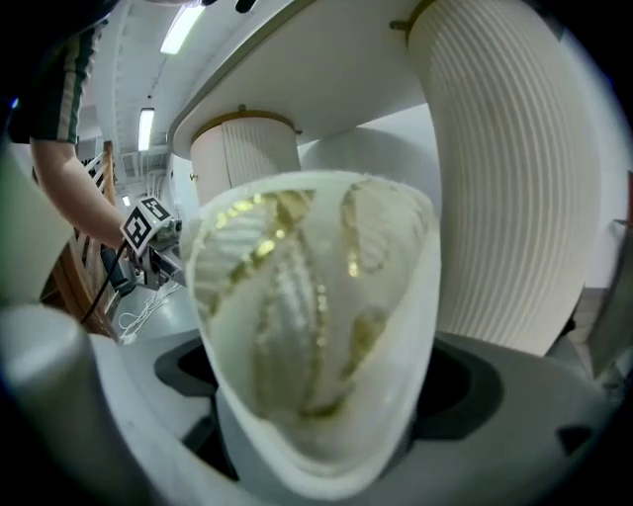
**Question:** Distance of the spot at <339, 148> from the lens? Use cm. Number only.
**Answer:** 59.5

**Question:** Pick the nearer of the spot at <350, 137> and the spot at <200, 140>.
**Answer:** spot at <200, 140>

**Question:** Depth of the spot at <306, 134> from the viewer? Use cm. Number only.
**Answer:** 52.4

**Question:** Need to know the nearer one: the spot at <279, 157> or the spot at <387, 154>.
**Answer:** spot at <279, 157>

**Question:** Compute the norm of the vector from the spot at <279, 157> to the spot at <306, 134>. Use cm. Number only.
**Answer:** 25.5

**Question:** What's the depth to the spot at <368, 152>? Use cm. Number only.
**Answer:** 54.6

